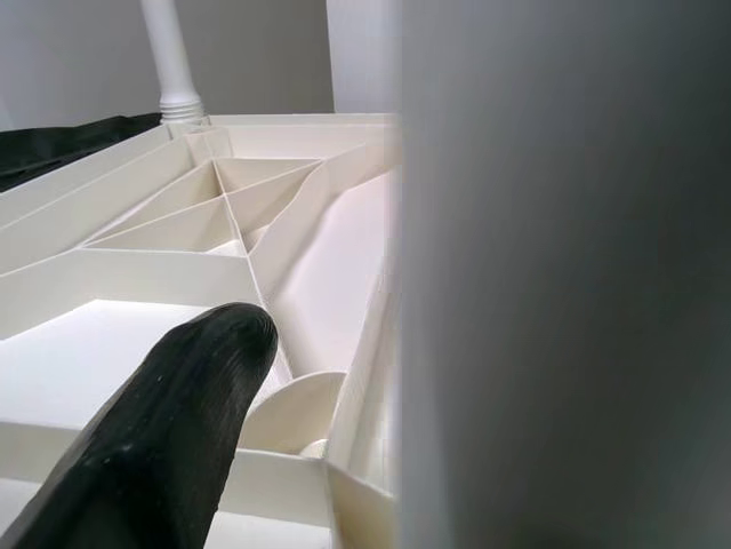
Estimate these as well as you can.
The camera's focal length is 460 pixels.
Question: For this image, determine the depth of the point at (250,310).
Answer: Around 9 centimetres.

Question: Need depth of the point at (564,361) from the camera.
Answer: Around 7 centimetres.

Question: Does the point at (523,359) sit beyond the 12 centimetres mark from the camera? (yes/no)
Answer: No.

